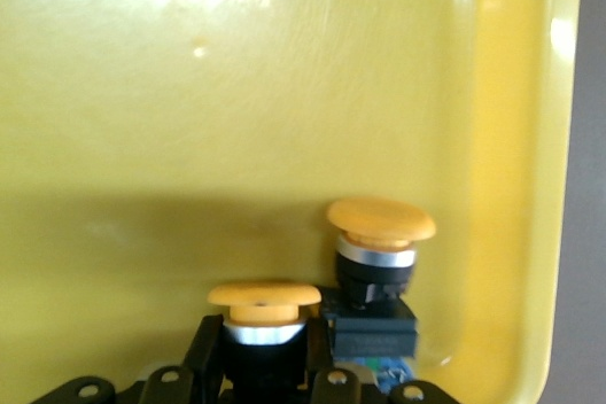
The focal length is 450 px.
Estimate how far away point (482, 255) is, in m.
0.195
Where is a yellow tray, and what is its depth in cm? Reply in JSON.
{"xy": [160, 84], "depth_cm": 17.6}
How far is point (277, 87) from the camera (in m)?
0.187
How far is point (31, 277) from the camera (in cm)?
16.4
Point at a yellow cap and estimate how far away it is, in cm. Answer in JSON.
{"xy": [377, 223], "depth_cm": 16.1}
